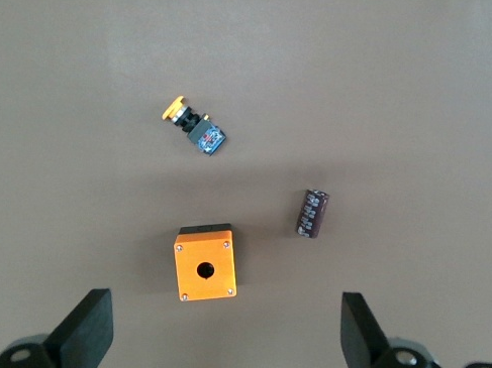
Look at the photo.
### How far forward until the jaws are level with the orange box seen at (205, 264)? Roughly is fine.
Still 32 centimetres.

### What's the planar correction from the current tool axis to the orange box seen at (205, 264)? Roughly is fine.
It's 5 centimetres left and 11 centimetres down in the gripper's frame.

